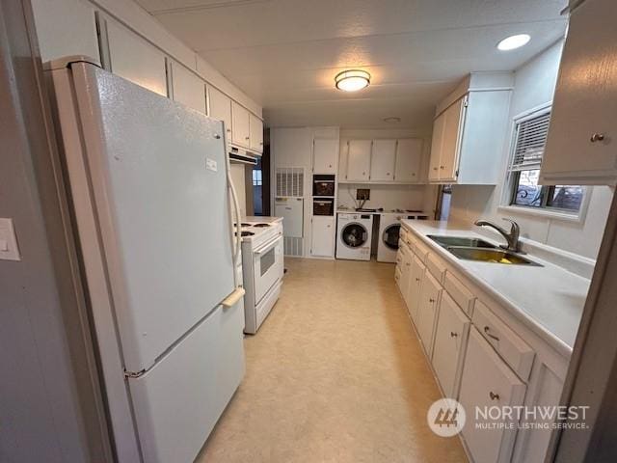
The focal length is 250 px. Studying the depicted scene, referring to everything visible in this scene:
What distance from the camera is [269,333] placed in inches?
92.5

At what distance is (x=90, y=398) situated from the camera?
0.90 meters

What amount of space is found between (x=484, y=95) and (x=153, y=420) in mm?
3253

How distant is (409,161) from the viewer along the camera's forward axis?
4504mm

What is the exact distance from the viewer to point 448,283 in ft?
5.33

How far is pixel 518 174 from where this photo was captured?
2.19 metres

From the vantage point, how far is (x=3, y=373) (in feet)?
2.85

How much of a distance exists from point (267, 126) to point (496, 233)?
372 centimetres

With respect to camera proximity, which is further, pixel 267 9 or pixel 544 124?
pixel 544 124

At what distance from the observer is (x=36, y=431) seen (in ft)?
3.02

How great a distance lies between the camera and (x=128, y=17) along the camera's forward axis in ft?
4.55

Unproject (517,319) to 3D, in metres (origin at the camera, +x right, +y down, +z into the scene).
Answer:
(0.81, 0.34, 0.96)

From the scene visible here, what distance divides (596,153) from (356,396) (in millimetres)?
1734

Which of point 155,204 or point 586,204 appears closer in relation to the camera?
point 155,204

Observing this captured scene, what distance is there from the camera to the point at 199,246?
116 centimetres

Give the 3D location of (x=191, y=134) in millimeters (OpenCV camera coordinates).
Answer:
(-509, -421, 1077)

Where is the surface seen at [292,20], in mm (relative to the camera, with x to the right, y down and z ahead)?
(-100, -1320, 1554)

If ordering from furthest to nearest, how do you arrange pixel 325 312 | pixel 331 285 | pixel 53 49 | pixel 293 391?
pixel 331 285
pixel 325 312
pixel 293 391
pixel 53 49

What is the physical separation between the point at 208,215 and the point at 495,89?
8.93 feet

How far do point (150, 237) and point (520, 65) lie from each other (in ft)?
9.87

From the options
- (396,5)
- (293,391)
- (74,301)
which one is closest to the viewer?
(74,301)

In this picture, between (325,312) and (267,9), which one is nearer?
(267,9)

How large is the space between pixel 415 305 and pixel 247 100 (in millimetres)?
2888
